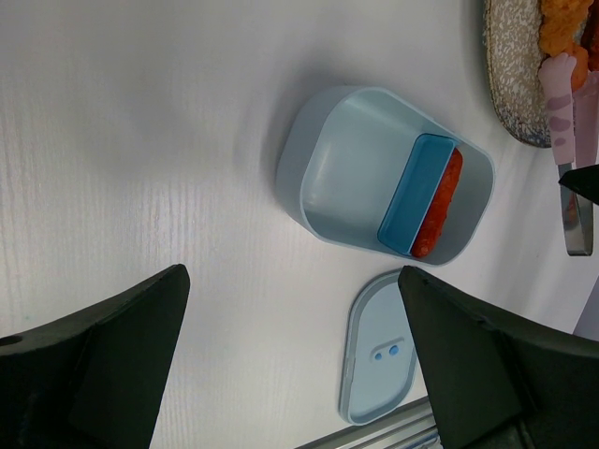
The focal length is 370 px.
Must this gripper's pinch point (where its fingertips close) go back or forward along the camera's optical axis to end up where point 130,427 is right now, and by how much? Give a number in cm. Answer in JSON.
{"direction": "back", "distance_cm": 5.2}

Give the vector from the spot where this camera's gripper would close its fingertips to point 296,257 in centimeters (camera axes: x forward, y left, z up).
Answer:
(13.5, 0.2, -0.4)

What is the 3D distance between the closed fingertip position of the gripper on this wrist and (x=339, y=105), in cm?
11.2

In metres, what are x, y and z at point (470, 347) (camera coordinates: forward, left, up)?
(0.092, -0.043, -0.030)

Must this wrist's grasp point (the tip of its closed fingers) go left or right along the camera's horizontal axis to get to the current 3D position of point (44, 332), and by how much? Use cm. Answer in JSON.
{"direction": "left", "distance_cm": 5.4}

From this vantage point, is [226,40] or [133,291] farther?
[226,40]

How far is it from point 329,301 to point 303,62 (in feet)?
0.633

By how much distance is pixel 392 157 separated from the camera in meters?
0.292

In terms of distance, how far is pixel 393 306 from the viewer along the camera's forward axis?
36.0 cm

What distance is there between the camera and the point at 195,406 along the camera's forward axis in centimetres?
28.7

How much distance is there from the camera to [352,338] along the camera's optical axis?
347 mm

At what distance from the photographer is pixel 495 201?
1.281ft

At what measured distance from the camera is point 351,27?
0.783 feet

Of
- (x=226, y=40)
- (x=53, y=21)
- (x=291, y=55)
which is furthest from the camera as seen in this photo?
(x=291, y=55)

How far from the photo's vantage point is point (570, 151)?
1.082 feet

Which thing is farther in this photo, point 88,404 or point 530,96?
point 530,96

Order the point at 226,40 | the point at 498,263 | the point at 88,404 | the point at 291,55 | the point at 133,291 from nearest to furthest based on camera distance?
1. the point at 88,404
2. the point at 133,291
3. the point at 226,40
4. the point at 291,55
5. the point at 498,263

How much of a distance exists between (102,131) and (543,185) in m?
0.457

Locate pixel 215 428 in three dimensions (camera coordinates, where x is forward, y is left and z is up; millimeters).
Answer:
(306, 72, -170)

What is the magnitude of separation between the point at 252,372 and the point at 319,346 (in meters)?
0.066

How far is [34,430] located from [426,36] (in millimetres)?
308

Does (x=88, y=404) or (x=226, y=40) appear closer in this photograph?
(x=88, y=404)

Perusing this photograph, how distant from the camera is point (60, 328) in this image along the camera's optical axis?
0.265ft

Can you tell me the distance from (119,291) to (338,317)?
187 millimetres

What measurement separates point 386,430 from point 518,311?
25.2 cm

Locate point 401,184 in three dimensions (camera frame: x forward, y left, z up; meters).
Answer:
(0.303, -0.084, 0.036)

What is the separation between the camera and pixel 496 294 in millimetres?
465
